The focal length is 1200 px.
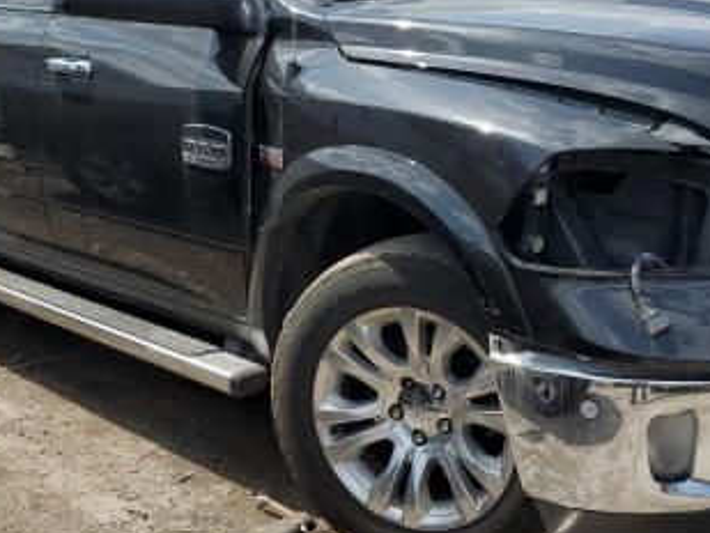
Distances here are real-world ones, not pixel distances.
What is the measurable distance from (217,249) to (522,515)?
4.10 ft

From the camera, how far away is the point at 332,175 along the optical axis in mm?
3121

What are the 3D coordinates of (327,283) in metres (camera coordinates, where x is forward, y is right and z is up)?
(3.16, -0.07, -0.04)

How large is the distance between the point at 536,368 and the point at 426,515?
689 mm

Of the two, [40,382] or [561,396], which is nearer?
[561,396]

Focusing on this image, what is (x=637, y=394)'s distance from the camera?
2544 mm

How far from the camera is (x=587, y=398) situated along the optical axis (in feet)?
8.50

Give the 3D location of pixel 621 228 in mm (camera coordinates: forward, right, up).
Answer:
(2697, 600, 86)

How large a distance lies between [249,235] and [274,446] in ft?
3.06

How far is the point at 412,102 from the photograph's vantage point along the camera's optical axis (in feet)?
9.80

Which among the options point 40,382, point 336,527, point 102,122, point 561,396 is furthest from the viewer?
point 40,382

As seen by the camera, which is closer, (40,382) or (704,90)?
(704,90)

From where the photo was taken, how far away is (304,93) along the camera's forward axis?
3.26 metres

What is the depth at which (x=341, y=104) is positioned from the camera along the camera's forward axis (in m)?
3.15

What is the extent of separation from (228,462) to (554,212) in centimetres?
173

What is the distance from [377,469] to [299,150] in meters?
0.89

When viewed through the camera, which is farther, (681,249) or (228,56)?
(228,56)

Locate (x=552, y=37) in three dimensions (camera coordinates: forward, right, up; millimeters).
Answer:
(2887, 481, 556)

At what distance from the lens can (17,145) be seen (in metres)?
4.33

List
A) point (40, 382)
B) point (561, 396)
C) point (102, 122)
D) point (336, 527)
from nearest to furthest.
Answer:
point (561, 396)
point (336, 527)
point (102, 122)
point (40, 382)

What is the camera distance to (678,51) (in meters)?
2.76

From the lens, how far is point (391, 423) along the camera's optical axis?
3.16 m

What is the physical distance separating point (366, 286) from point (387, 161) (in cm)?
32
